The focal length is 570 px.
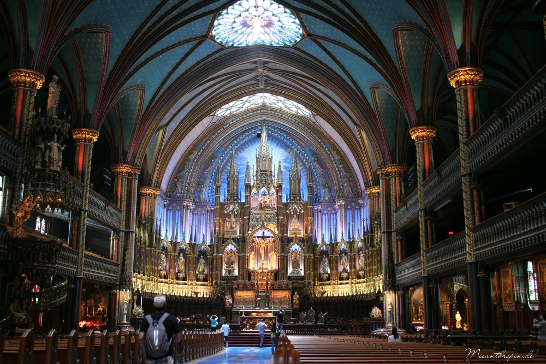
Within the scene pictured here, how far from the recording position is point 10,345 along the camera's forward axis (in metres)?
8.95

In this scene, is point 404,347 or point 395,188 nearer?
point 404,347

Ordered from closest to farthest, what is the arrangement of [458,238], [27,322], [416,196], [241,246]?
[27,322] → [458,238] → [416,196] → [241,246]

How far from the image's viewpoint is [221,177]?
4003 centimetres

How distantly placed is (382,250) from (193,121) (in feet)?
46.4

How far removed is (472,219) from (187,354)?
9599 mm

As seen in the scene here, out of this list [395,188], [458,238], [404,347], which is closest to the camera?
[404,347]

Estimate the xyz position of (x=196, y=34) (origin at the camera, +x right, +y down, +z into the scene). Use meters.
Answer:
(-3.69, -7.12, 27.30)

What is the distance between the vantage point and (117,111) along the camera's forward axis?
28422mm

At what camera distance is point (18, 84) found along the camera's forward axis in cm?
1809

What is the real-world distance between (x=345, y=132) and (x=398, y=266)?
10343 millimetres

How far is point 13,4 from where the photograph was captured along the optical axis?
17.9m

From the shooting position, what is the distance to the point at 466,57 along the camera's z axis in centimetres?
1869

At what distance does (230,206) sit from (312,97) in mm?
9481

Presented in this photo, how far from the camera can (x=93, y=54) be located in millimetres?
23406

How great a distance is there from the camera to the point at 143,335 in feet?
22.7

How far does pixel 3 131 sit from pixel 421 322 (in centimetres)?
2281

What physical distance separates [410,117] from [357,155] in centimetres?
1058

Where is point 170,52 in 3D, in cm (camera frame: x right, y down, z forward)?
(-495, -625, 2742)

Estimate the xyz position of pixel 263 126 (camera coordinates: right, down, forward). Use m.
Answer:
(-0.62, -3.82, 39.34)

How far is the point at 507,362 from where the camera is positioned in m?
6.70
